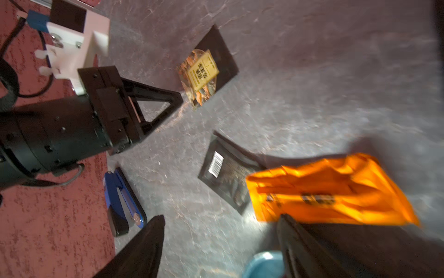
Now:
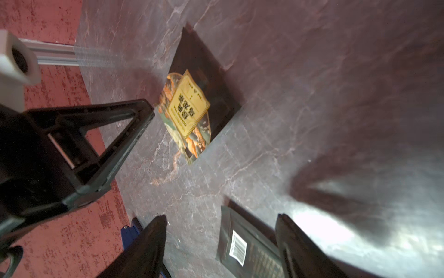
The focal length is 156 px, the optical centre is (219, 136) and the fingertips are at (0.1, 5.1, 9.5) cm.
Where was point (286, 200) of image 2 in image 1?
[251, 127]
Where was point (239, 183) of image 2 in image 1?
[226, 121]
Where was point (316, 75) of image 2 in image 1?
[273, 64]
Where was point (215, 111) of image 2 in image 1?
[220, 76]
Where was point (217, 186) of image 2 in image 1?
[210, 125]
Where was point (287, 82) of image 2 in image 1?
[261, 66]
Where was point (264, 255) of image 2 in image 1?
[233, 163]
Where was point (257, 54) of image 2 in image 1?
[249, 50]
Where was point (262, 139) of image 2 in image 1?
[244, 94]
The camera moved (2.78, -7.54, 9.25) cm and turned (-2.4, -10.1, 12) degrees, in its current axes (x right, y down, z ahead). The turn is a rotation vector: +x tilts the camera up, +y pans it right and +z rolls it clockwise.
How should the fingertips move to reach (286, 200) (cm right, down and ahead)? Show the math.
Same point in image 1: (251, 127)
Lens distortion: small
Corrected for the turn = (251, 127) rotated by (2.4, 10.1, -12) degrees = (278, 110)
Parallax in y = 110 - 200 = -90 px
Pixels from centre = 110 - 136 = -26 px
Depth = (focal length × move down - pixels from centre × move ahead) / parallax = (156 × (-7.54) - (-26) × 9.25) / (-90) = (-1176.24 - (-240.5)) / (-90) = -935.74 / (-90) = 10.4 cm
Right of the camera ≈ 4.5 cm
Down from the camera ≈ 3.9 cm
From the fingertips = (right, down, depth) - fingertips = (4.5, 3.9, 10.4) - (0.1, 5.1, 9.5) = (4.4, -1.2, 0.9) cm
Between the fingers? maybe
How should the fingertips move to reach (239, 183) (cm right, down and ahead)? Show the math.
Same point in image 1: (226, 121)
Lens distortion: small
Corrected for the turn = (226, 121) rotated by (2.4, 10.1, -12) degrees = (250, 110)
Parallax in y = 110 - 183 = -73 px
Pixels from centre = 110 - 136 = -26 px
Depth = (focal length × move down - pixels from centre × move ahead) / parallax = (156 × (-7.54) - (-26) × 9.25) / (-73) = (-1176.24 - (-240.5)) / (-73) = -935.74 / (-73) = 12.8 cm
Right of the camera ≈ 1.7 cm
Down from the camera ≈ 3.6 cm
From the fingertips = (right, down, depth) - fingertips = (1.7, 3.6, 12.8) - (0.1, 5.1, 9.5) = (1.6, -1.5, 3.3) cm
Between the fingers? no
